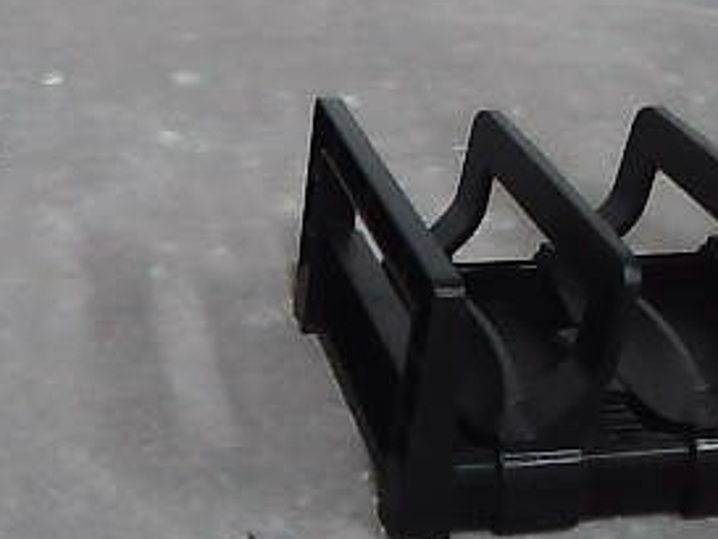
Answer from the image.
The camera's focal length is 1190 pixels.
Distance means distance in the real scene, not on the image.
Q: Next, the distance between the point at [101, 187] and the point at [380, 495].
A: about 20.2 cm
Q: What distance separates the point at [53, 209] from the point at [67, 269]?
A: about 4.7 cm
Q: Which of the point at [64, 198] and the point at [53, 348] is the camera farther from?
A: the point at [64, 198]
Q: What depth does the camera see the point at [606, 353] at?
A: about 30.6 cm
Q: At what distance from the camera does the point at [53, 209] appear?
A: about 45.0 cm
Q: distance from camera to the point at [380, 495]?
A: about 32.5 cm
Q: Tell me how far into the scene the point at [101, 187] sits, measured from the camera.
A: about 46.8 cm
